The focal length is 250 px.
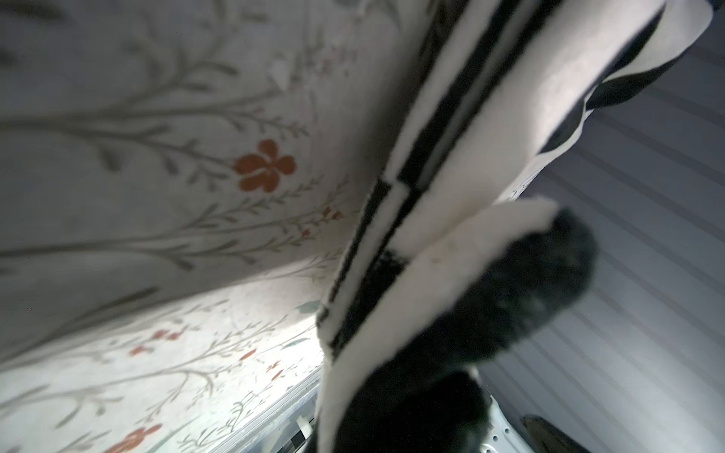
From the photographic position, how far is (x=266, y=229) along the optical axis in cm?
7.1

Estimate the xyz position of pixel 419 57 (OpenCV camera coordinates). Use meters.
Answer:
(0.015, -0.041, 0.067)

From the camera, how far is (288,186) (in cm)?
6.6

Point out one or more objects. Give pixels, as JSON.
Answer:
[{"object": "black-and-white checkered plush pillowcase", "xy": [451, 235]}]

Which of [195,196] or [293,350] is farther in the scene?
[293,350]

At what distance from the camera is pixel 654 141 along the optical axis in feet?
1.32

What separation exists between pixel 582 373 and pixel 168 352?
28.31 inches

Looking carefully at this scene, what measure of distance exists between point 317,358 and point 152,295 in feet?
0.62

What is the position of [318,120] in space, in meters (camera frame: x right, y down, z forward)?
(-0.010, -0.023, 0.059)

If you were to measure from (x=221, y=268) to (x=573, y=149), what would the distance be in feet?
1.97

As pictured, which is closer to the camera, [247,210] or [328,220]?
[247,210]

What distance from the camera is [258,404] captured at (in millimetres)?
194

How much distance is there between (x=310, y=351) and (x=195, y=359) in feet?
0.37

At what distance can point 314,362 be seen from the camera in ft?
0.75

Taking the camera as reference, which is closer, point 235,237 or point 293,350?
point 235,237

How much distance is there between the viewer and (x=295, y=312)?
0.12 meters

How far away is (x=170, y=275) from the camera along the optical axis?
0.196ft

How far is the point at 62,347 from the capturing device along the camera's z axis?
0.174 ft
